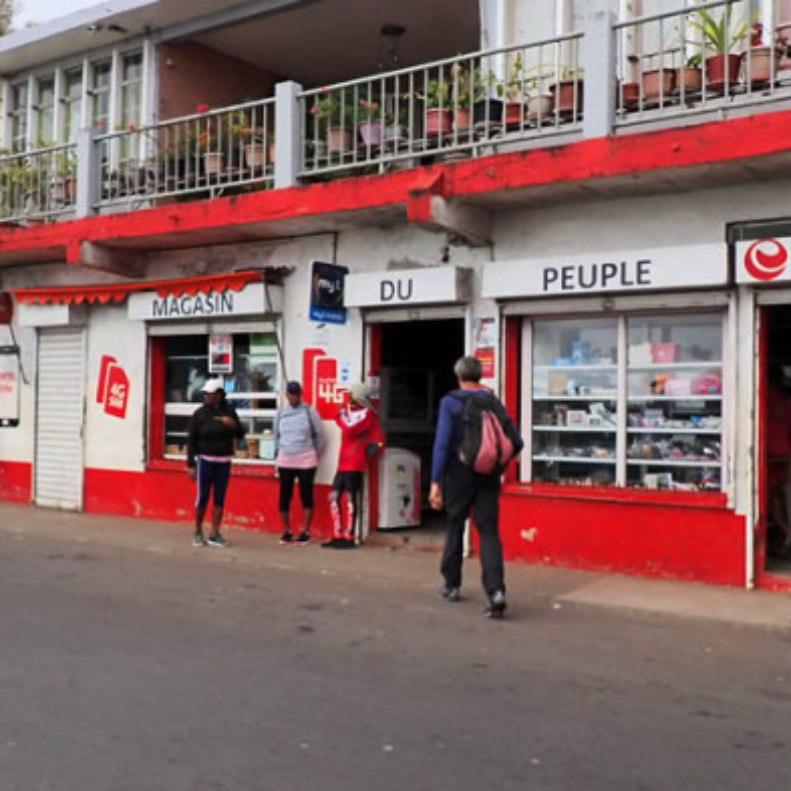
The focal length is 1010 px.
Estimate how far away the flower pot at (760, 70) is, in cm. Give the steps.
Endpoints: (762, 46), (762, 87)
Real size ≈ 33.6 cm
Apparent size = 87 - 46 = 41 px
Distance from the camera = focal length × real size / apparent size = 1010 × 33.6 / 41 = 827.7 cm
